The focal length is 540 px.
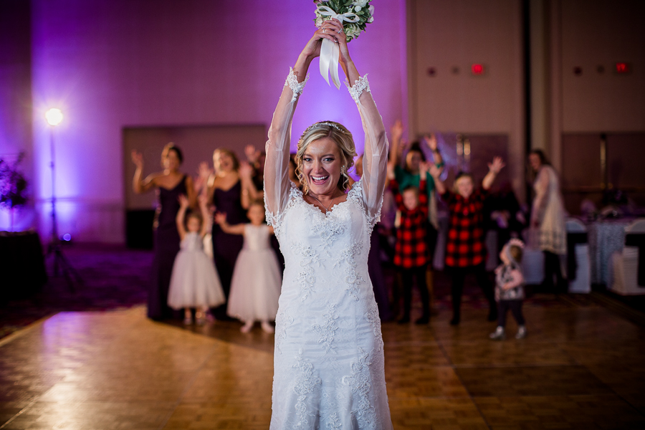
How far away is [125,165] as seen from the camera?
11.8m

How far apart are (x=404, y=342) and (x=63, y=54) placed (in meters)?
10.6

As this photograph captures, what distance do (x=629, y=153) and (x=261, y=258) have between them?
744 centimetres

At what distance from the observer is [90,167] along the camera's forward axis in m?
11.7

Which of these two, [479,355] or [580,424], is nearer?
[580,424]

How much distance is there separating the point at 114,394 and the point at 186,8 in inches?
393

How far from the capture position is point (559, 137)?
9.21 m

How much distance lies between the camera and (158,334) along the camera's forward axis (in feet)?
15.8

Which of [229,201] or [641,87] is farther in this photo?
[641,87]

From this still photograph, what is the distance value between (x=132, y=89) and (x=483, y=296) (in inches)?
346

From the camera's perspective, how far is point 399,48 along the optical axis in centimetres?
1130

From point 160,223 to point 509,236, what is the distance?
14.7 feet

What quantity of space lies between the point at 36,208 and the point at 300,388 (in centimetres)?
1185

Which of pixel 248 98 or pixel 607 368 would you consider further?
pixel 248 98

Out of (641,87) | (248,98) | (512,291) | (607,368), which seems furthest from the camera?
(248,98)

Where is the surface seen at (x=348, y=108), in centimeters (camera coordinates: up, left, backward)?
(218, -54, -1110)

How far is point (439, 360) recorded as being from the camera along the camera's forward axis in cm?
396

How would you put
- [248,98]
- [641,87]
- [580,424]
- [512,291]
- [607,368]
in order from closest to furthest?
[580,424], [607,368], [512,291], [641,87], [248,98]

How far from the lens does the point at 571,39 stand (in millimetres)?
9141

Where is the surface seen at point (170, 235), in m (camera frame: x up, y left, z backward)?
(-0.20, 1.50, -5.33)

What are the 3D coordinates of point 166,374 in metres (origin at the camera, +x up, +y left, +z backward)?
(-1.11, 1.08, -3.76)

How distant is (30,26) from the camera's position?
11.7 m

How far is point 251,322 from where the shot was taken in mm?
4867
